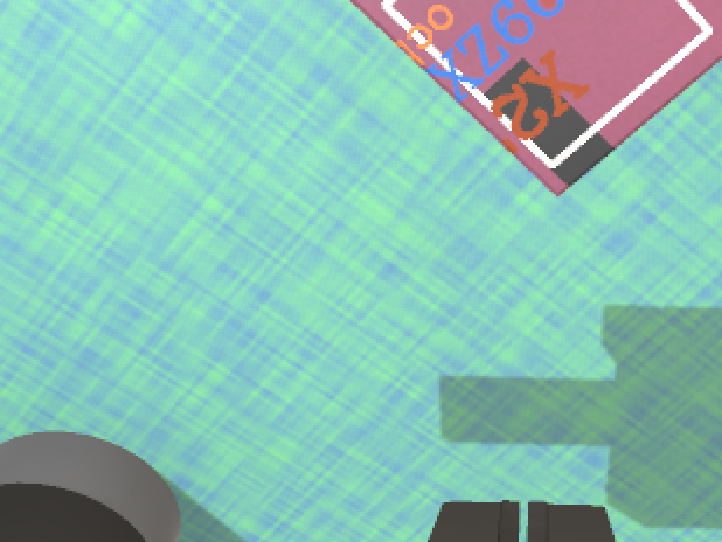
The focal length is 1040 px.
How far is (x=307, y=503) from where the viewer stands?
226 millimetres

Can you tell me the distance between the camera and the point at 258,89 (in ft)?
0.589

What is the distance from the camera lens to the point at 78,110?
7.34 inches

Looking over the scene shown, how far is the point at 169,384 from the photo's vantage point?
0.704 feet

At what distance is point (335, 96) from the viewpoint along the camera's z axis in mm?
178

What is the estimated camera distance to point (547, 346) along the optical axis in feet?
0.649

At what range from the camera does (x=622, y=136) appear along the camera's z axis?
0.124 m

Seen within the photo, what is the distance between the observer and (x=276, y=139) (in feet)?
0.602
